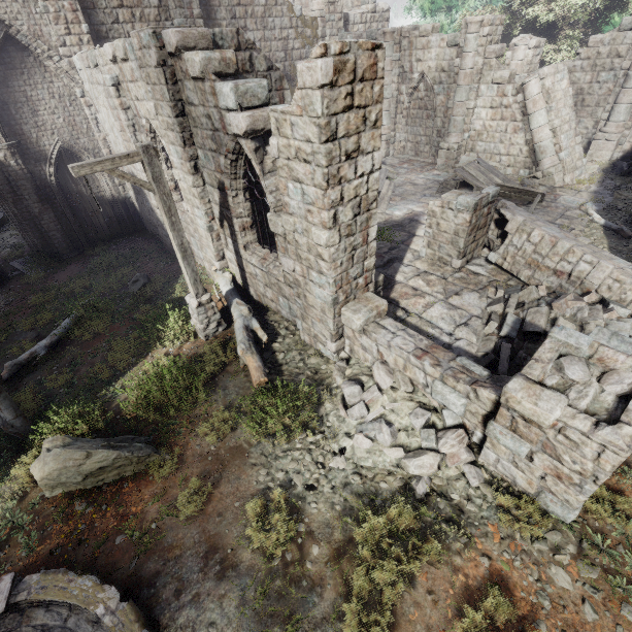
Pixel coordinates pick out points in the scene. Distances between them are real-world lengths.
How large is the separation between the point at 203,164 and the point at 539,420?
9190mm

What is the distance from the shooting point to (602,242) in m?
10.6

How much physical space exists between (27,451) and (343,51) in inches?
367

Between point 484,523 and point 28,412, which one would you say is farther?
point 28,412

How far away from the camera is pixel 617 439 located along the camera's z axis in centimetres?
366

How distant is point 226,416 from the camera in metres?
6.85

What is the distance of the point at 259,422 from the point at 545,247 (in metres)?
8.19

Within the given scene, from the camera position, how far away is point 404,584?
424 centimetres

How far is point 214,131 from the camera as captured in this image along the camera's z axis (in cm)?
763

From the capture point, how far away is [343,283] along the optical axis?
661 centimetres

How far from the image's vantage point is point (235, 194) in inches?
337

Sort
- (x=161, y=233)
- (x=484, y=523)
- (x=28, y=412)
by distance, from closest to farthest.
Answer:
(x=484, y=523) → (x=28, y=412) → (x=161, y=233)

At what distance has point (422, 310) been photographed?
8.56 metres

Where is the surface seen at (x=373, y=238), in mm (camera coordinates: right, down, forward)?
(1150, -1543, 6622)

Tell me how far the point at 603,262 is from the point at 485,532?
6610 millimetres

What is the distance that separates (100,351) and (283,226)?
22.0 ft

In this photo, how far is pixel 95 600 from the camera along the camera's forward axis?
13.6 ft

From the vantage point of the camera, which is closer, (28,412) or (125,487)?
(125,487)

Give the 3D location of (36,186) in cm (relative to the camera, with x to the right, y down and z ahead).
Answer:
(-1202, -558, 1419)

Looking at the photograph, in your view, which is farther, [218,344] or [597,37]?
[597,37]

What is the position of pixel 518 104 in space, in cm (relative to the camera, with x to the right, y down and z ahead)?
(899, -940, 1484)

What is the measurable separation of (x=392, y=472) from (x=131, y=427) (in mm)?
5403

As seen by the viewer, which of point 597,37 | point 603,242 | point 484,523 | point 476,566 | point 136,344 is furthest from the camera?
point 597,37
